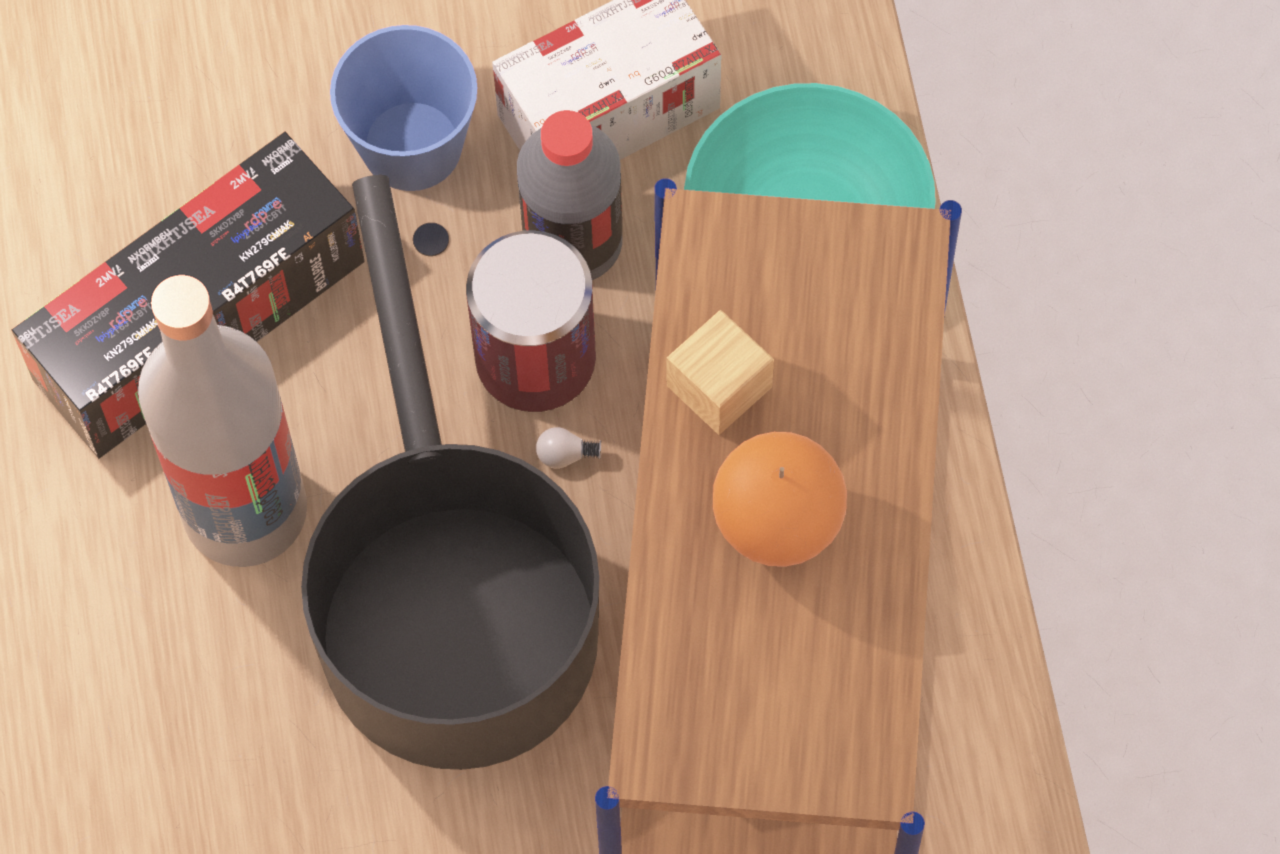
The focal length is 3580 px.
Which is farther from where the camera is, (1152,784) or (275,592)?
(1152,784)

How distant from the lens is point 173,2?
2294mm

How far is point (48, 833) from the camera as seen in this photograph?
2.085m

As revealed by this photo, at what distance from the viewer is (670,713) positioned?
1882mm

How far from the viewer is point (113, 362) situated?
2.114m

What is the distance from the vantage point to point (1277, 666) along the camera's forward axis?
2.798 metres

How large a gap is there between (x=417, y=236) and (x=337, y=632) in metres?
0.264

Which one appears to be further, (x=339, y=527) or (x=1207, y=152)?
(x=1207, y=152)

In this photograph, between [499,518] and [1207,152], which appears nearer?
[499,518]

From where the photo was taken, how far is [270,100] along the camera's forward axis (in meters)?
2.266

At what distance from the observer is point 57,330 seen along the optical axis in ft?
6.963

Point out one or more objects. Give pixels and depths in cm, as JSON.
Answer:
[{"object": "box", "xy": [614, 74], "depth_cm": 218.9}, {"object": "bulb", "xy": [564, 448], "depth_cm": 214.9}]

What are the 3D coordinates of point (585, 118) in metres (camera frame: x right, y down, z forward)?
(-0.032, -0.181, 2.098)

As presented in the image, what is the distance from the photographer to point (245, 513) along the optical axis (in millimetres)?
2069

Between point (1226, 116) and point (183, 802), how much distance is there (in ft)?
4.139

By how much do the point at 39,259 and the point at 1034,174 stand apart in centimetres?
102.2

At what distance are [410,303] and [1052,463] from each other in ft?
2.968

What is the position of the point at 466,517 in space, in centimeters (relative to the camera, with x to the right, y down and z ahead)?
(-10.4, 5.4, 215.3)
